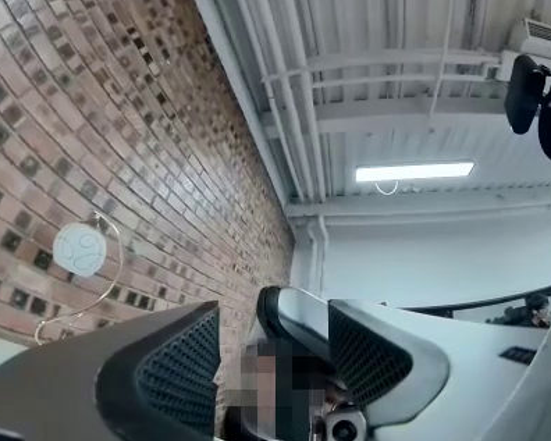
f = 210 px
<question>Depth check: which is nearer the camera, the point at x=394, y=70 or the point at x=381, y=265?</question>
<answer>the point at x=394, y=70</answer>
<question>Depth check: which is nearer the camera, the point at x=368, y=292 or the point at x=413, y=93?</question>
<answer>the point at x=413, y=93</answer>
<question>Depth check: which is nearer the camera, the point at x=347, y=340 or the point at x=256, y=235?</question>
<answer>the point at x=347, y=340</answer>
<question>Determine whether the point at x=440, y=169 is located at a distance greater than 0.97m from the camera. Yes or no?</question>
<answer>yes</answer>
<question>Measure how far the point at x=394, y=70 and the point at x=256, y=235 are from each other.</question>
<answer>1.96m</answer>
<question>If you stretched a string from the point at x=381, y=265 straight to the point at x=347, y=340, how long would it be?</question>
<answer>3.17m</answer>
